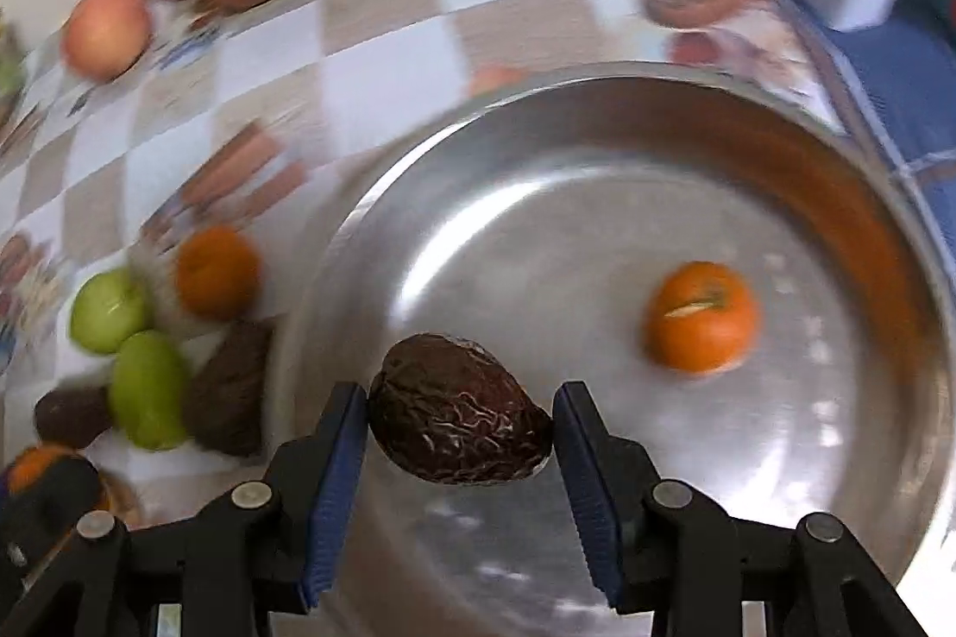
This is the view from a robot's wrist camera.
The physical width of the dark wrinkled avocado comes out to 3.9 cm.
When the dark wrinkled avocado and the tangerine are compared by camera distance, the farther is the tangerine.
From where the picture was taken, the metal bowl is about 14.9 cm away.
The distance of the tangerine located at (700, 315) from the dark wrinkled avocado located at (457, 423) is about 8.2 cm.
